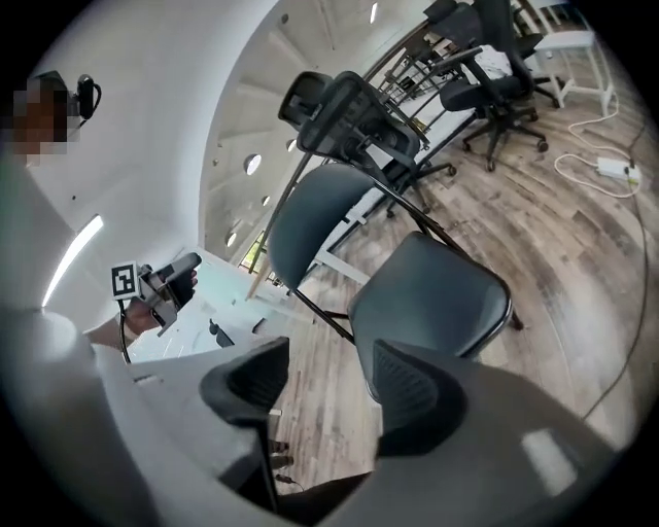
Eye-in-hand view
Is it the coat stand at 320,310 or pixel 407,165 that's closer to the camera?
Not in this picture.
So how far away from us is pixel 209,341 in this picture? Spell it out.
One hundred eighty-six centimetres.
